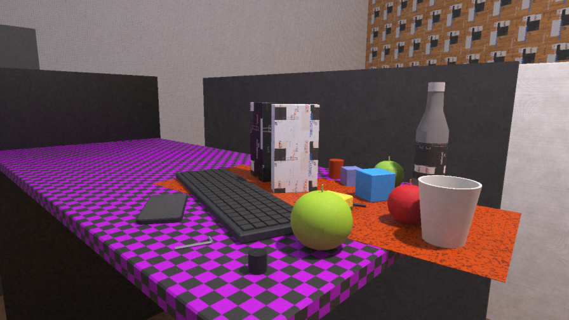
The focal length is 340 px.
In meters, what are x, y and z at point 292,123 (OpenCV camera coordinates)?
(0.016, -0.075, 0.698)

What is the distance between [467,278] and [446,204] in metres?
0.738

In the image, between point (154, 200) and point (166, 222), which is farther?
point (154, 200)

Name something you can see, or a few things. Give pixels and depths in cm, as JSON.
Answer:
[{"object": "keyboard", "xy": [239, 204], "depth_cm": 58.4}, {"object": "cylinder", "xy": [335, 168], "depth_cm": 85.1}, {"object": "cup", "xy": [447, 209], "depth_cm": 44.7}]

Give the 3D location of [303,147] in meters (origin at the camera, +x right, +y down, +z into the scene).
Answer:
(0.039, -0.026, 0.712)

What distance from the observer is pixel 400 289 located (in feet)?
3.883

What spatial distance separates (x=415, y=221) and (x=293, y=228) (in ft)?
0.700

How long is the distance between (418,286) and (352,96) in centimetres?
68.5

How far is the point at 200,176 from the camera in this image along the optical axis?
78.5 centimetres

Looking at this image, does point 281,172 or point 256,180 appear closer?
point 281,172

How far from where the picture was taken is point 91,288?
1523mm

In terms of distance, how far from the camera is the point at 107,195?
68.7 cm

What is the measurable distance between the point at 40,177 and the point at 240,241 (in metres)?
0.656

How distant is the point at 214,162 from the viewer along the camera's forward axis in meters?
1.048

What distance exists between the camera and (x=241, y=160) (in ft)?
3.596

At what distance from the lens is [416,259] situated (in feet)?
3.705

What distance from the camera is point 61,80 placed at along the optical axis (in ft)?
4.388

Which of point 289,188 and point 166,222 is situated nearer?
point 166,222
